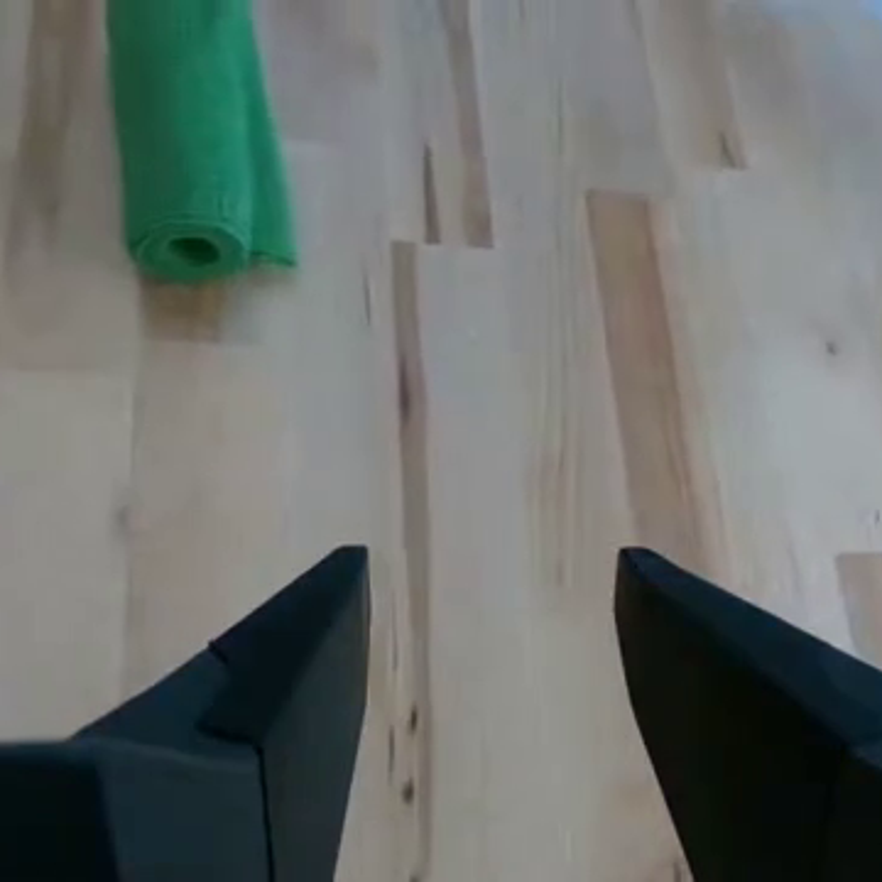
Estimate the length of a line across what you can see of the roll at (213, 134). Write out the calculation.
True span ≈ 5.5 cm
Edges: (119, 145), (275, 127)
Span in the image = √((275 − 119)² + (145 − 127)²) = 157 px
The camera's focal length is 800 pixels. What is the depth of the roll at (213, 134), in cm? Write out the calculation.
Distance = focal length × true span ÷ span in the image = 800 × 5.5 ÷ 157 = 28.0 cm
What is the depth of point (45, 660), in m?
0.229
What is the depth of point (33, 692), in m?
0.226
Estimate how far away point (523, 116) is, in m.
0.341
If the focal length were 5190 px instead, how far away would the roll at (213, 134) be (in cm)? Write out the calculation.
Distance = focal length × true span ÷ span in the image = 5190 × 5.5 ÷ 157 = 181.8 cm
